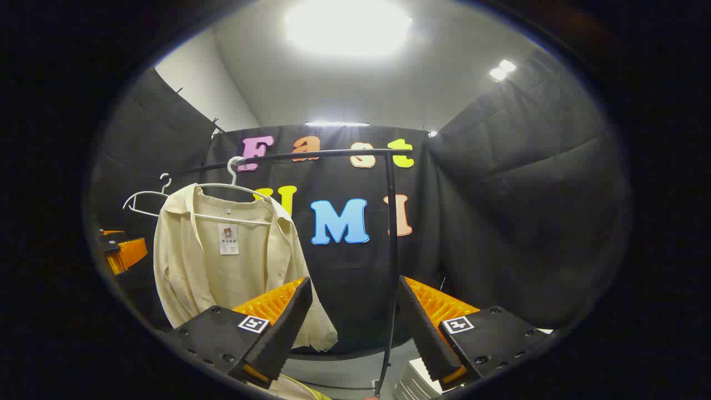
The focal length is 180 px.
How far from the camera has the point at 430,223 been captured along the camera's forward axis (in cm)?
100.6

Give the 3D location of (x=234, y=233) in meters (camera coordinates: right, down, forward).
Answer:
(-0.315, 0.085, 0.375)

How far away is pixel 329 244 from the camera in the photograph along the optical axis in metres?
0.989

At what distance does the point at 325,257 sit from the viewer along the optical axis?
3.169 feet

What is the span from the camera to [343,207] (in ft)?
3.467

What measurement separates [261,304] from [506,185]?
823 mm

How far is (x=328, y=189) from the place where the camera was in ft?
3.553

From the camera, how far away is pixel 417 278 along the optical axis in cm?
94.3

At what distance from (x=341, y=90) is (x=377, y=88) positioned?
1.803ft

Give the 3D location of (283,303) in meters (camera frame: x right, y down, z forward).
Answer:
(-0.050, 0.076, 0.096)

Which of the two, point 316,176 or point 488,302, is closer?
point 488,302

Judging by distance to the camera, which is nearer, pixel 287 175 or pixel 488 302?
pixel 488 302

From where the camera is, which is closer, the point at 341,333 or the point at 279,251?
the point at 279,251

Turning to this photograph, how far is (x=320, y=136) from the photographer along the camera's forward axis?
1191 mm

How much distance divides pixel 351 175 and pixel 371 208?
274mm

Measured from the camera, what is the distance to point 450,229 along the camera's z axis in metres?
0.895

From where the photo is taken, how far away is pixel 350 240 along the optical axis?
1005mm

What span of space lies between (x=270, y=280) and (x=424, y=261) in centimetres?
86.7

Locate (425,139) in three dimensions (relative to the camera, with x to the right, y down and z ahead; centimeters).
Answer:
(54.6, -58.8, 125.7)

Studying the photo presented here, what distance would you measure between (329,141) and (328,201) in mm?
506

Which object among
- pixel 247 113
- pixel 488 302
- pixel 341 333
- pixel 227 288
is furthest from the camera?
pixel 247 113

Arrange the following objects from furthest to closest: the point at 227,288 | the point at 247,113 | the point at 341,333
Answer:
the point at 247,113
the point at 341,333
the point at 227,288

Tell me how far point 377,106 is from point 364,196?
91.39 inches
